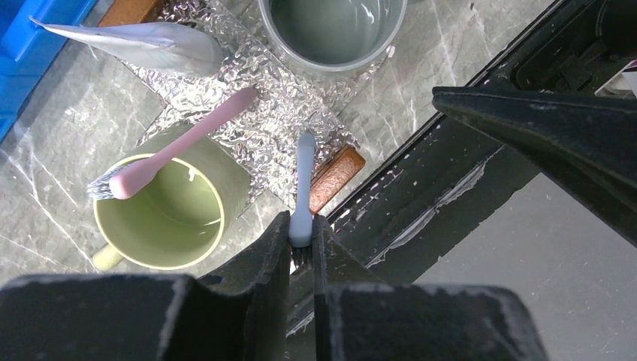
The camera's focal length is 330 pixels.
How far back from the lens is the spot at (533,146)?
Approximately 9 cm.

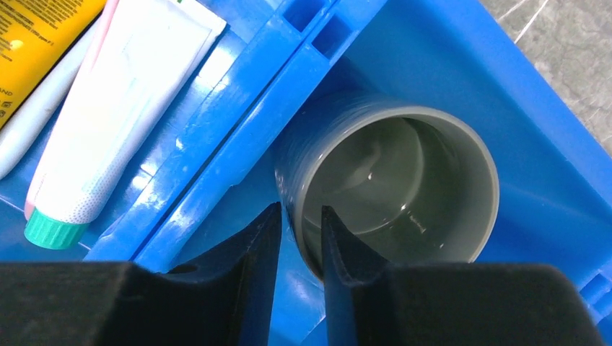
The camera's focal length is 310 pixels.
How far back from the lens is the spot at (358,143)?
Approximately 19 cm.

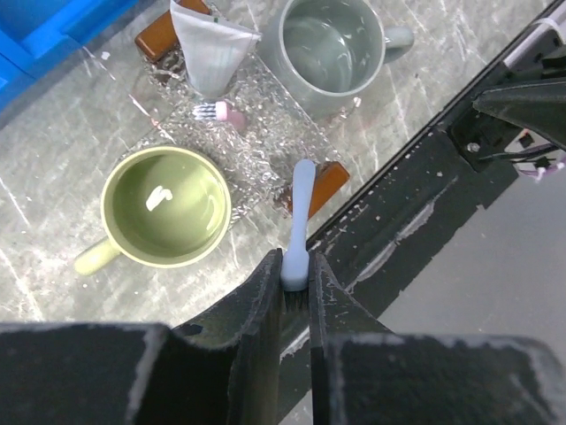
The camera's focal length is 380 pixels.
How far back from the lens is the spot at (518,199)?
Approximately 46 cm.

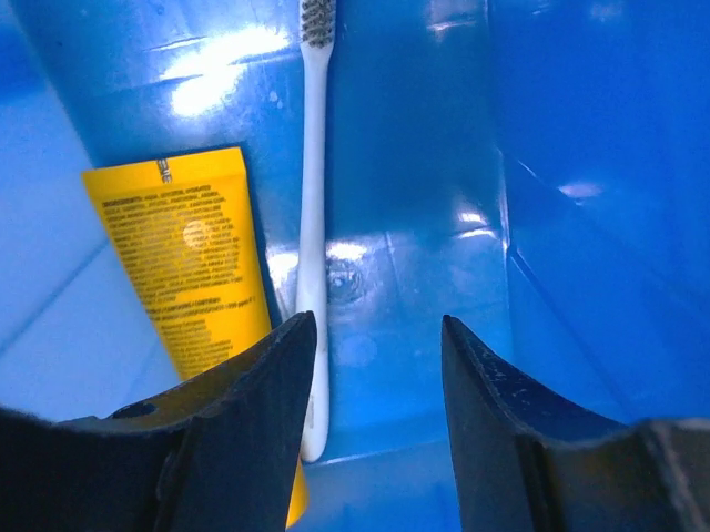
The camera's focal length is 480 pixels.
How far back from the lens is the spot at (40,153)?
Approximately 13 cm.

